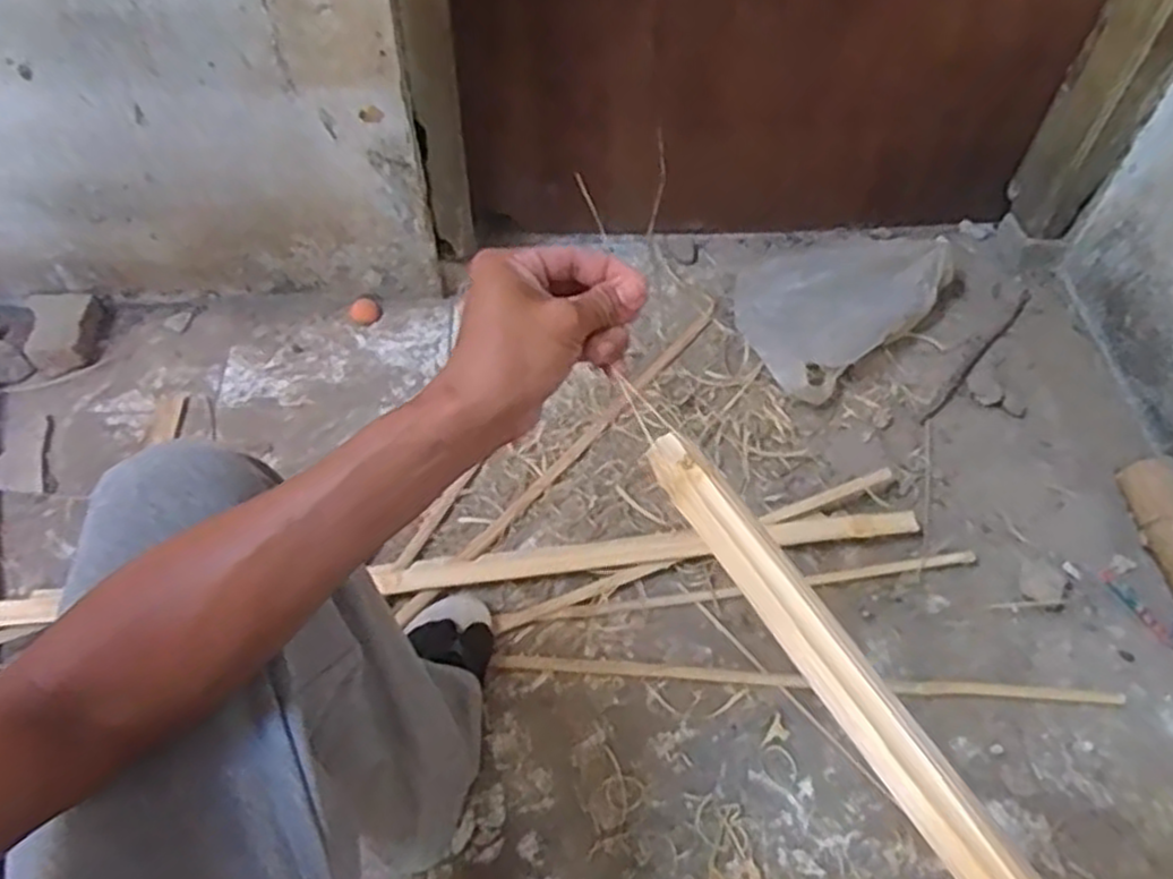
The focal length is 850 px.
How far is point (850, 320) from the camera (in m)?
1.095
